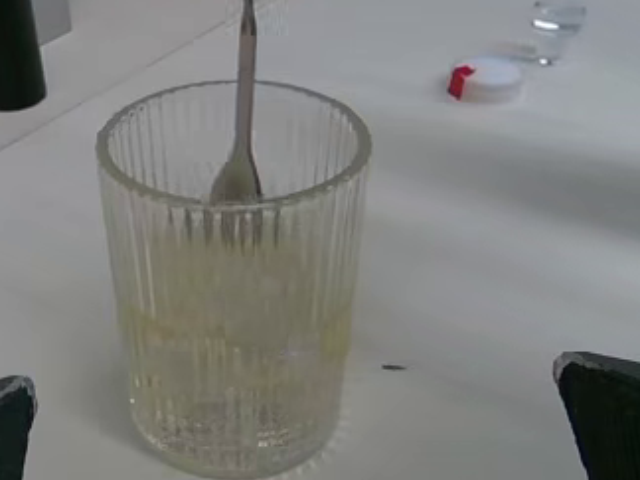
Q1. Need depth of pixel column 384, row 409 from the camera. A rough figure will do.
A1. Its depth is about 252 mm.

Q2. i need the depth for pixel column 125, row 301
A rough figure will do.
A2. The depth is 201 mm.

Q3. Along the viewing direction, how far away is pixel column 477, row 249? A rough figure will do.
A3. Its depth is about 326 mm.

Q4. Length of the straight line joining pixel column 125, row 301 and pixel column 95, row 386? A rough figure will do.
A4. About 64 mm.

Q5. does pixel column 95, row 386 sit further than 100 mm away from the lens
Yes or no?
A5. Yes.

